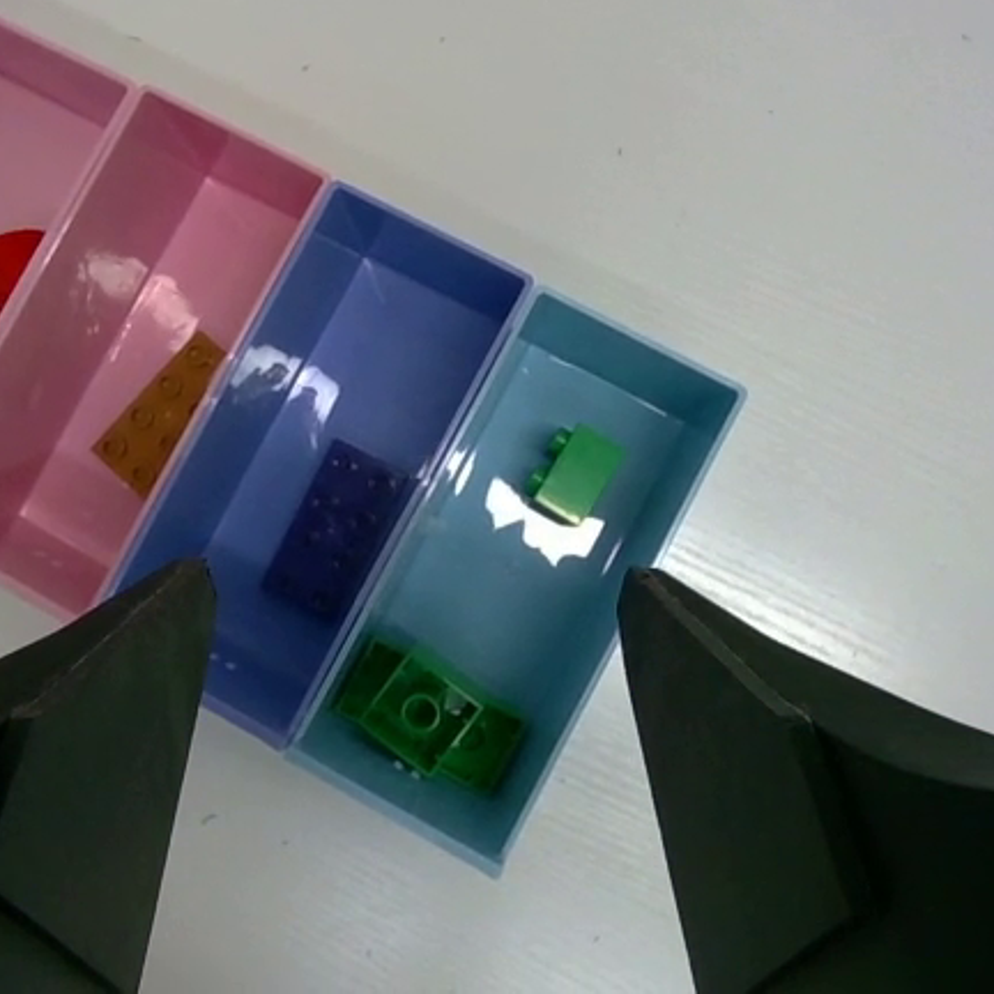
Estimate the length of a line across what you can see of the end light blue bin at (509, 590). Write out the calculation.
Actual size: about 16.6 cm
Edges: (391, 813), (637, 340)
Size in the image = sqrt((637 - 391)^2 + (813 - 340)^2) = 533 px
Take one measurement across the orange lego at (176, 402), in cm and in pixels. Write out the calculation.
Actual size: about 6.2 cm
Edges: (118, 473), (221, 350)
Size in the image = sqrt((221 - 118)^2 + (473 - 350)^2) = 160 px
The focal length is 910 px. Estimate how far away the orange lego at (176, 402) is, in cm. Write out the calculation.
Distance from the camera = focal length * actual size / size in the image = 910 * 6.2 / 160 = 35.3 cm
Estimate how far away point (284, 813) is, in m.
0.34
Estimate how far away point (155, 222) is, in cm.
34.5
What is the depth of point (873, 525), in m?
0.34
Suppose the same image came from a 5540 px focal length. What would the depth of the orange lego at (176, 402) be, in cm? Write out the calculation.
Distance from the camera = focal length * actual size / size in the image = 5540 * 6.2 / 160 = 214.7 cm
